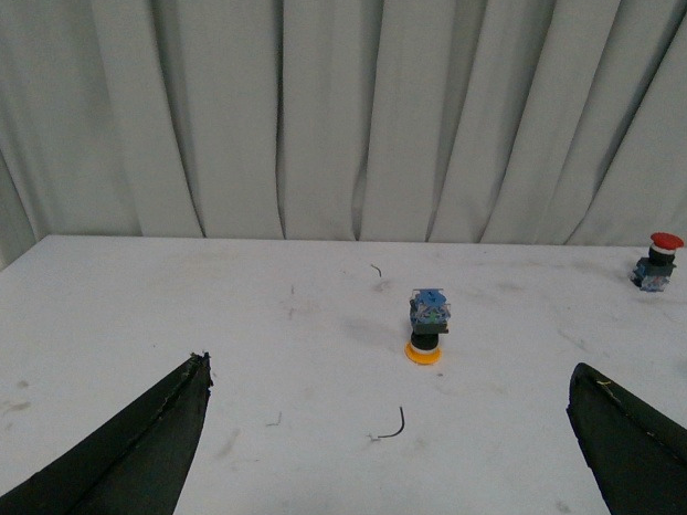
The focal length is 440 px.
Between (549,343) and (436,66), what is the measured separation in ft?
1.163

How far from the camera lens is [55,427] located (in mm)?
386

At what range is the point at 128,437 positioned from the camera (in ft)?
0.233

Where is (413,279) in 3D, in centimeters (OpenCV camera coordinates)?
(9.8, 3.0, 61.3)

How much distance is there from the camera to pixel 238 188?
63.5 centimetres

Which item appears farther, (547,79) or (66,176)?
(66,176)

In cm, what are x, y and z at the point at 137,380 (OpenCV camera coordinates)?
(-20.6, 12.3, 43.7)

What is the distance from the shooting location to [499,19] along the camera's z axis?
1.661 feet

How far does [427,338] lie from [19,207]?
2.032 feet

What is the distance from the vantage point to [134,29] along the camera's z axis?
505 millimetres

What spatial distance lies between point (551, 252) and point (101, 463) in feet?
2.396

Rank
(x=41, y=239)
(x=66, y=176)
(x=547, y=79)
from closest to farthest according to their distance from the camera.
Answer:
1. (x=547, y=79)
2. (x=66, y=176)
3. (x=41, y=239)

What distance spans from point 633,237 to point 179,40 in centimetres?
72.3

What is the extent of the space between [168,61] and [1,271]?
14.88 inches

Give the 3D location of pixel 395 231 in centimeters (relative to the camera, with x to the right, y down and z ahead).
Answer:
(8.2, -4.0, 68.7)

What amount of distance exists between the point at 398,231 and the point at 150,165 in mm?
370

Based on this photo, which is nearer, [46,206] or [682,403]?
[682,403]

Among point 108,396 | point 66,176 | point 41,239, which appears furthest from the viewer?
point 41,239

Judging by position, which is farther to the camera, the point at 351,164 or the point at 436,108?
the point at 351,164

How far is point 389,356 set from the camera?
47.8cm

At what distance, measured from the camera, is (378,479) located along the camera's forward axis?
352 mm

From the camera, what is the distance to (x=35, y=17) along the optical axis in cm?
51.4

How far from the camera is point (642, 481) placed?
0.252 ft
